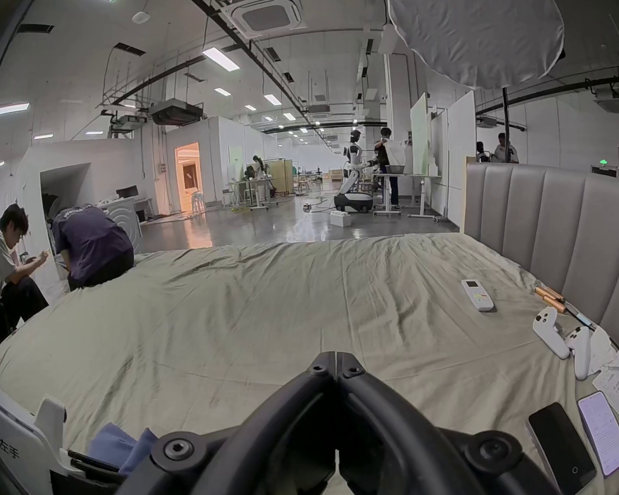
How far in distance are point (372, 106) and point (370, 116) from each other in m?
0.341

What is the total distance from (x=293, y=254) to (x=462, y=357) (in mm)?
693

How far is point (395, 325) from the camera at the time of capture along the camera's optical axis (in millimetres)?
430

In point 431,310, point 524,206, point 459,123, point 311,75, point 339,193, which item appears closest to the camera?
point 431,310

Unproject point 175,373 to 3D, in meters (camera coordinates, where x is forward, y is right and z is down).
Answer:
(0.342, -0.258, 0.228)

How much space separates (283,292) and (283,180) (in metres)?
6.771

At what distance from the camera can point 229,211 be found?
595.9 cm

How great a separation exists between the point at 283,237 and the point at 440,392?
3053mm

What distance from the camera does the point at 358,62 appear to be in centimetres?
531.4

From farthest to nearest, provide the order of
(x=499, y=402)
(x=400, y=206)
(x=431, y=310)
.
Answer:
(x=400, y=206), (x=431, y=310), (x=499, y=402)

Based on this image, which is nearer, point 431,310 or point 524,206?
point 431,310

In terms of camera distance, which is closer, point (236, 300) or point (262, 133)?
point (236, 300)

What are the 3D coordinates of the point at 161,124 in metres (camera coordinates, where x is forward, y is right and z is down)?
(5.610, -4.732, -3.824)

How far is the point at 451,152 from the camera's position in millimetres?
2671

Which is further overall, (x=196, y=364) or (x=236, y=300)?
(x=236, y=300)

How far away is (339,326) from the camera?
0.453 metres

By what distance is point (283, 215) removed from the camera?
4.691 metres

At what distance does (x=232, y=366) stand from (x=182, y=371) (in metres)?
0.103

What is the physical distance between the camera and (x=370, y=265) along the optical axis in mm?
730

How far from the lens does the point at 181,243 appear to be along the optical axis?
11.978 feet

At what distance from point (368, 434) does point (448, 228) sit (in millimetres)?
3401

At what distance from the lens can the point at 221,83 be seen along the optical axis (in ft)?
19.048

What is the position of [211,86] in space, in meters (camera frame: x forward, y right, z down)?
(5.857, -3.299, -5.159)
